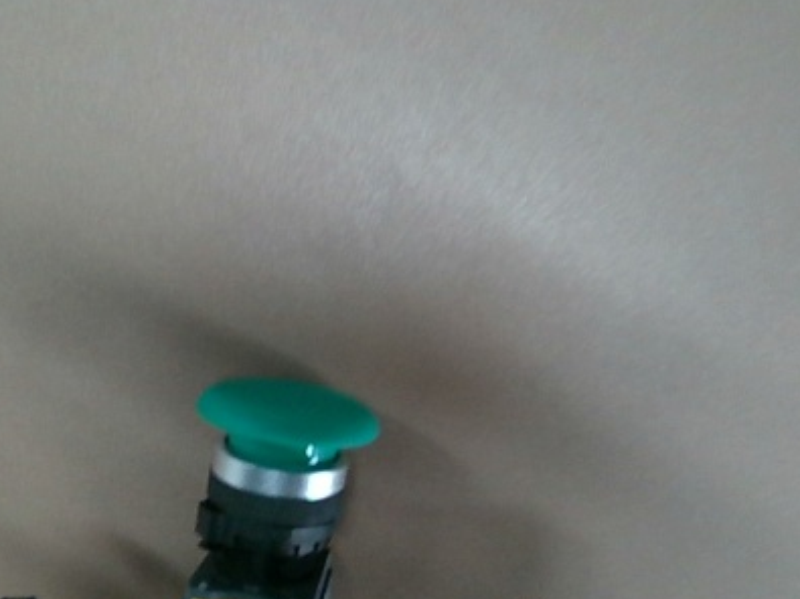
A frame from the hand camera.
<question>How wide do my fingers need to spread to hold the green button cap?</question>
<answer>~2.0cm</answer>
<question>I'd like the distance from the camera to the green button cap.</question>
<answer>~16.0cm</answer>
<question>real length of the green button cap?</question>
<answer>~3.7cm</answer>
